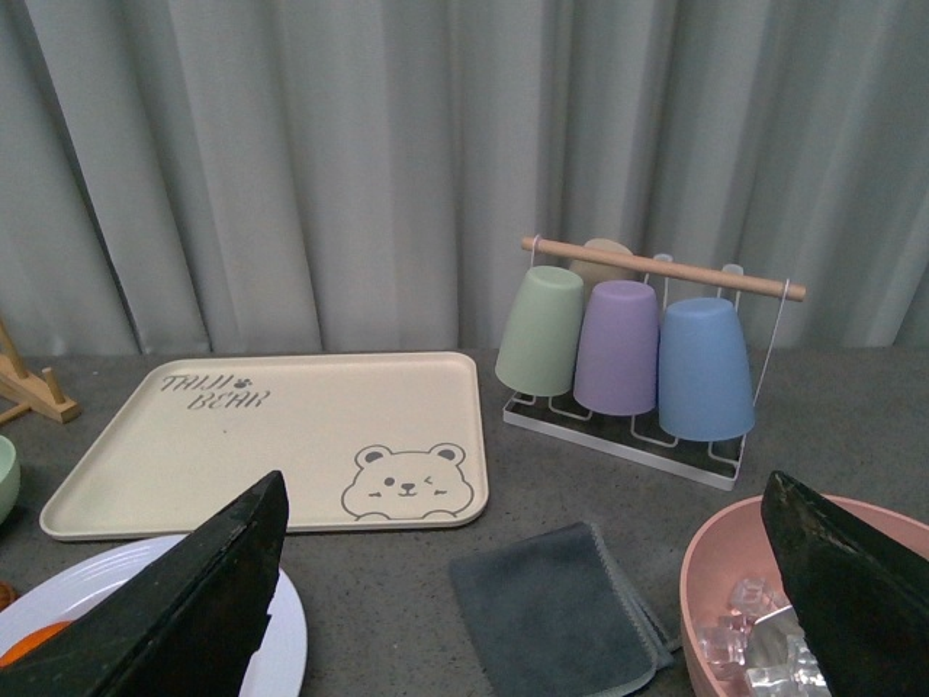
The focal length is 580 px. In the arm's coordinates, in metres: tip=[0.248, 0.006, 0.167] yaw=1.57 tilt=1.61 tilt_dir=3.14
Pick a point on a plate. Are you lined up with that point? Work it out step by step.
Plate: pixel (68, 594)
Where the gripper would land if it went straight down: below the picture
Offset right in the picture ≈ -0.295 m
Offset up in the picture ≈ 0.200 m
Picture right, in the arm's axes = (cos(yaw), sin(yaw)) = (cos(1.57), sin(1.57)) = (0.001, 1.000)
Picture up, in the arm's axes = (-sin(yaw), cos(yaw)) = (-1.000, 0.001)
Move = offset right · picture right + offset up · picture up = -0.295 · (0.001, 1.000) + 0.200 · (-1.000, 0.001) = (-0.200, -0.295) m
Target = tip + move = (0.248, 0.006) + (-0.200, -0.295) = (0.048, -0.289) m
Distance to move = √((-0.200)² + (-0.295)²) = 0.356 m
Lined up (within 0.02 m)? 0.356 ≥ 0.02, so no
